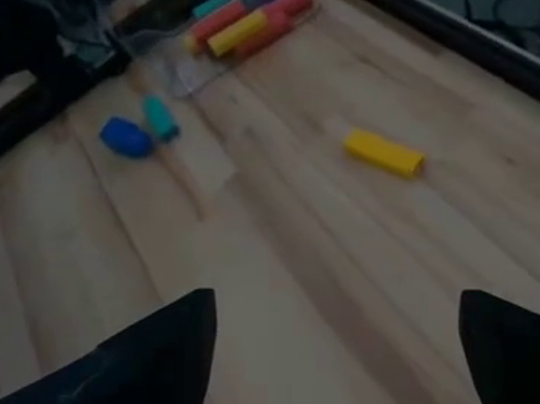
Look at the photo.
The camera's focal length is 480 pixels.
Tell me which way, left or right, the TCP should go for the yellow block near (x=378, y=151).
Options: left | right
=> right
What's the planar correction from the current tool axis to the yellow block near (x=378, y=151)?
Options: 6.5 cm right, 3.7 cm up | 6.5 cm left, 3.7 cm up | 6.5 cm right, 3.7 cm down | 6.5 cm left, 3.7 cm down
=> 6.5 cm right, 3.7 cm down
